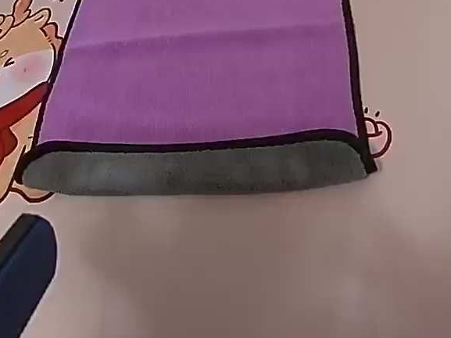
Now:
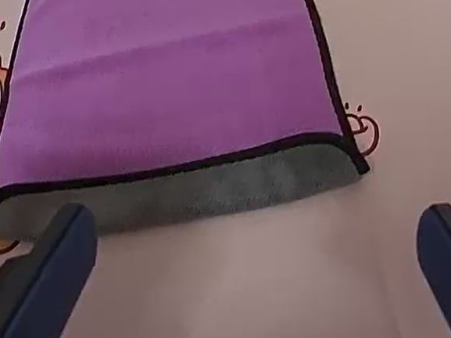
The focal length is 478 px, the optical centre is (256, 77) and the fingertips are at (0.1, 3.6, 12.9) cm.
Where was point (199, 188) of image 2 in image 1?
[221, 167]
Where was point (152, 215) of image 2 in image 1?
[176, 185]
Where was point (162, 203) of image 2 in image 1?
[187, 175]
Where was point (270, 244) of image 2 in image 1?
[277, 225]
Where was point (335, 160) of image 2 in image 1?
[346, 158]
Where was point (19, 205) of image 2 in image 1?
[58, 160]
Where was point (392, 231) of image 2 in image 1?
[390, 230]
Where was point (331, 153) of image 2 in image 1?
[344, 150]
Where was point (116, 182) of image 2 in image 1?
[148, 151]
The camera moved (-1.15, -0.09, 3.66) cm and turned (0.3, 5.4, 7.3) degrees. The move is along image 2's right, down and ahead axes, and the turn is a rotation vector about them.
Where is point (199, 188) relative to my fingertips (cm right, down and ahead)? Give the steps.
In image 1: (221, 167)
Lens distortion: too large to triangulate
Depth by eye ≈ 32.7 cm
Right of the camera ≈ -3.9 cm
Down from the camera ≈ 7.8 cm
Offset = (right, down, depth) − fingertips = (-3.9, 7.8, 32.7) − (0.1, 3.6, 12.9) = (-4.0, 4.2, 19.8) cm
Would closing now pinch that exact spot? no
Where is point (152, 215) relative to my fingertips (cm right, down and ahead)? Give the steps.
In image 1: (176, 185)
Lens distortion: too large to triangulate
Depth by eye ≈ 31.8 cm
Right of the camera ≈ -7.2 cm
Down from the camera ≈ 9.6 cm
Offset = (right, down, depth) − fingertips = (-7.2, 9.6, 31.8) − (0.1, 3.6, 12.9) = (-7.3, 6.0, 18.9) cm
Would closing now pinch that exact spot? no
